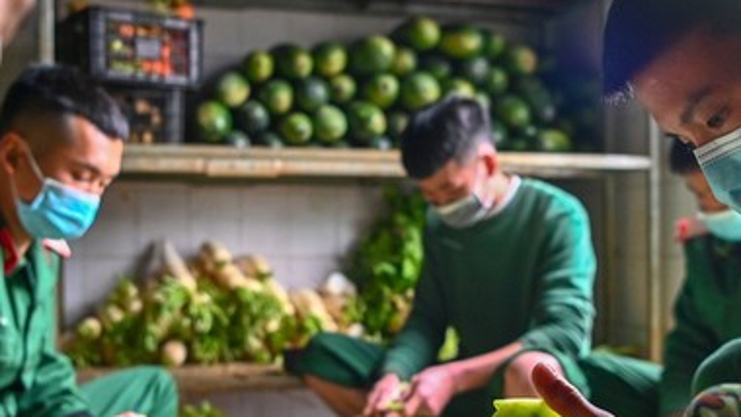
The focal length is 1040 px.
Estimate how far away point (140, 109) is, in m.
4.055
